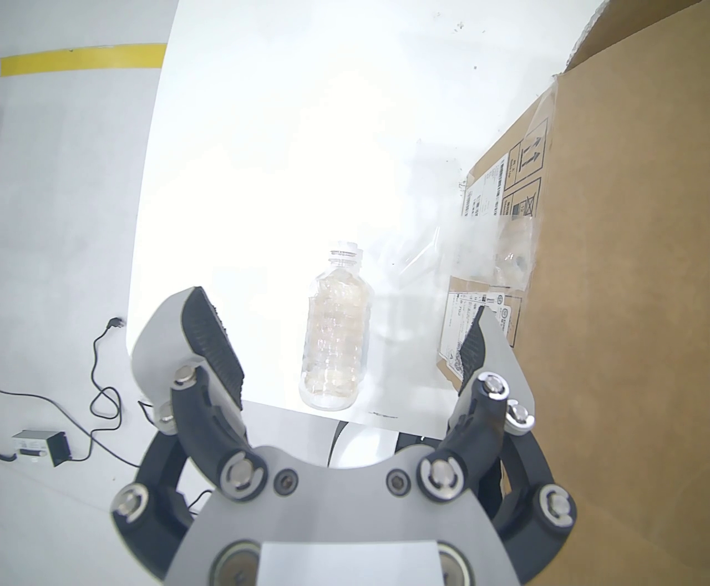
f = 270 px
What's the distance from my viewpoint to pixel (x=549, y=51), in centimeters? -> About 24.7 cm.
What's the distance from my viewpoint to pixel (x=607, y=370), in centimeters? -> About 10.6 cm.
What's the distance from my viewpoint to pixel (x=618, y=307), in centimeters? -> About 10.5 cm.
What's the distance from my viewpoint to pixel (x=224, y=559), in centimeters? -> About 4.9 cm.
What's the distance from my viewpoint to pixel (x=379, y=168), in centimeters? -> About 25.4 cm.
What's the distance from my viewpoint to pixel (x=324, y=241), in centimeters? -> About 27.0 cm.
